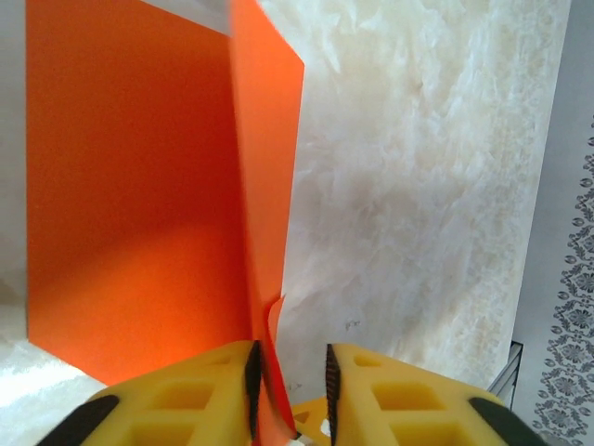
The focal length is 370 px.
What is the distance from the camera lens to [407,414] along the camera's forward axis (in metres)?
0.059

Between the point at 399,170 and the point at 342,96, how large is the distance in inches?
2.87

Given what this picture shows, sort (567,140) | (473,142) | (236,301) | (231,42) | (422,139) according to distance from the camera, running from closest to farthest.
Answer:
(231,42) < (236,301) < (422,139) < (473,142) < (567,140)

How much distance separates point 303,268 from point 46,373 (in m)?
0.111

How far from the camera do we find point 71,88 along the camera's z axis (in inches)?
3.88

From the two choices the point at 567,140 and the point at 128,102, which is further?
the point at 567,140

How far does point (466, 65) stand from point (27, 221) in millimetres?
297

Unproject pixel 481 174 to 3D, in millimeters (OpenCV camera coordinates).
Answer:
(177, -48, 338)

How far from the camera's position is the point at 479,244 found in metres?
0.369

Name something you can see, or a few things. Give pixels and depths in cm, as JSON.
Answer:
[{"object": "table", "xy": [418, 186], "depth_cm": 25.2}]

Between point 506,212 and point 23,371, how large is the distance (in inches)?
17.93

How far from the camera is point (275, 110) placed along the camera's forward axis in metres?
0.149

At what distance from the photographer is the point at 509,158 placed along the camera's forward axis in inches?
15.38

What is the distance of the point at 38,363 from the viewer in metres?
0.105

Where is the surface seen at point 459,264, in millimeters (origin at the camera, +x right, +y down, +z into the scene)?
(158, 36, 339)

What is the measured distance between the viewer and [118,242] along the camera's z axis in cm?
11.4

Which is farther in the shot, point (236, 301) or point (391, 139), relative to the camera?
point (391, 139)

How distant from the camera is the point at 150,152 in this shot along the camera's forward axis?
116 mm
